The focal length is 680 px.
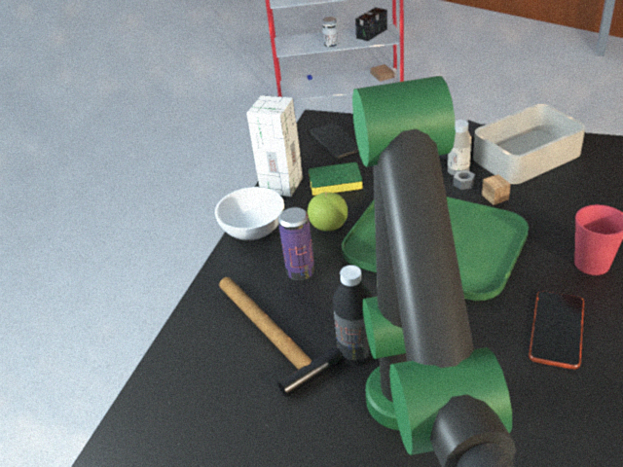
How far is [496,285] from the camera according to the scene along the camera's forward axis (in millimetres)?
1192

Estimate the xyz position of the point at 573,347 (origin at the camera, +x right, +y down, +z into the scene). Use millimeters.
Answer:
(409, 179, 1064)

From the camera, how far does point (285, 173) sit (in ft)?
4.668

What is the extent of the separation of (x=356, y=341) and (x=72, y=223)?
1.935 meters

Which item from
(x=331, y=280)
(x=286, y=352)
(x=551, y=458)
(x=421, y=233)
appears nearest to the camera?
(x=421, y=233)

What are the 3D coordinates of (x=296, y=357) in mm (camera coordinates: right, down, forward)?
(-24, 197, 1080)

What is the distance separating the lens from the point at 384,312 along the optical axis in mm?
874

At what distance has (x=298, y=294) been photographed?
1.225 m

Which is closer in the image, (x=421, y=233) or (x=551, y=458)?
(x=421, y=233)

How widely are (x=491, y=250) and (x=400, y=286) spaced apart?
0.672 meters

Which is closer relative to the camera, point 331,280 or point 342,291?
point 342,291

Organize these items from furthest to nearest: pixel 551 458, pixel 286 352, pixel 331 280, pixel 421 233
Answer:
pixel 331 280, pixel 286 352, pixel 551 458, pixel 421 233

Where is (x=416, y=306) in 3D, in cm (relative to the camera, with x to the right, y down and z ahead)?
(9.5, 6.7, 62.1)

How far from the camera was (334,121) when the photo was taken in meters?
1.690

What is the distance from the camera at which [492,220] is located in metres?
1.331

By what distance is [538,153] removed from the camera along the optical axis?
1.399 m

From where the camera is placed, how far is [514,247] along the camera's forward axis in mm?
1264

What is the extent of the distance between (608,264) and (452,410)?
73.4 centimetres

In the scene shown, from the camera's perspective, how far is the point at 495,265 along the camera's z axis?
1.232 m

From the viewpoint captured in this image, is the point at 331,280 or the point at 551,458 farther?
the point at 331,280

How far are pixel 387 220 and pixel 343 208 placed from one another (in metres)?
0.654

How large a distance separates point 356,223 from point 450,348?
0.753 meters

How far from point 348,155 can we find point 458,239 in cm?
38.3
